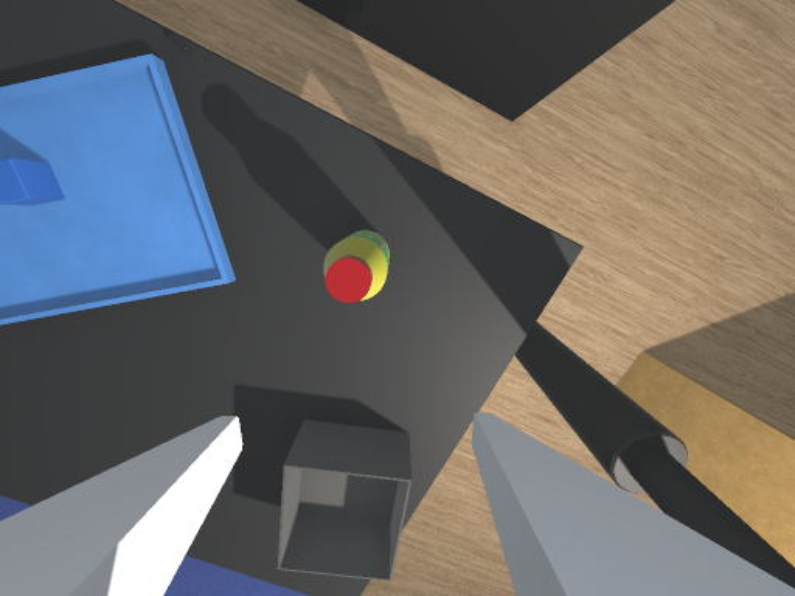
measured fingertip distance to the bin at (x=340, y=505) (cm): 40
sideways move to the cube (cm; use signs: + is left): +31
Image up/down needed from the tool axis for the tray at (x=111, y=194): up
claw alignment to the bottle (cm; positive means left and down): (+1, -2)
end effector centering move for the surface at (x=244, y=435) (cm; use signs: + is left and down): (+17, +20)
